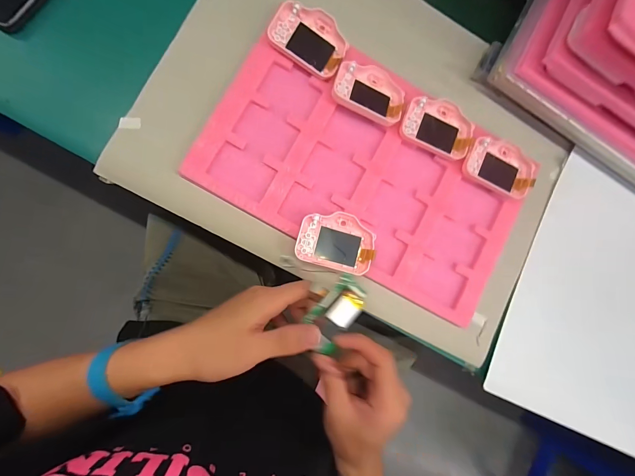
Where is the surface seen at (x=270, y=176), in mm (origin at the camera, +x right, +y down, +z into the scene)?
(-52, -68, 347)

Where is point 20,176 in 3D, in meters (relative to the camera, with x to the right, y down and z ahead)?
(-0.994, -0.205, 1.044)

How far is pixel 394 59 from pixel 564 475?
4.262ft

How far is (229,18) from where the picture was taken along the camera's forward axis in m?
0.366

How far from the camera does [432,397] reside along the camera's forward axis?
131.1 centimetres

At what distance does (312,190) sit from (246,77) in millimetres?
143

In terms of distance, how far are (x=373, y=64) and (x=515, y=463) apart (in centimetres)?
138.0

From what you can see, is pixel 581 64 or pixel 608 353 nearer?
pixel 581 64

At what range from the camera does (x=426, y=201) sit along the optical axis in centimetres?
37.4

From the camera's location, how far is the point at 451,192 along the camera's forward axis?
1.247ft

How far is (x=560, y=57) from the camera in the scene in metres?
0.327

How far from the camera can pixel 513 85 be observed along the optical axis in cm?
36.3

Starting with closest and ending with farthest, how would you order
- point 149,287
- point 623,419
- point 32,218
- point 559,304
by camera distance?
point 149,287 < point 623,419 < point 559,304 < point 32,218

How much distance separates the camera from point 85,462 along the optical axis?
0.689 feet

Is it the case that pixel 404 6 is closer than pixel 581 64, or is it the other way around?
pixel 581 64

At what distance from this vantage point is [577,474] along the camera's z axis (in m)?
0.932

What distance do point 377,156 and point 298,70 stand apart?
13.2 cm

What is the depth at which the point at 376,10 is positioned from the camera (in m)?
0.392

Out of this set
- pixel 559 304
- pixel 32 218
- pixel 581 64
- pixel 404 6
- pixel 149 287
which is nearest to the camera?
pixel 581 64

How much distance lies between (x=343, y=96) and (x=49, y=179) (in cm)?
125.2

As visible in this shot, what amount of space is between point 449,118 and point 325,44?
168 mm

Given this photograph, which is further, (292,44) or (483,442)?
(483,442)

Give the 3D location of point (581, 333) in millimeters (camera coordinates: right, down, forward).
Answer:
(566, 205, 669)
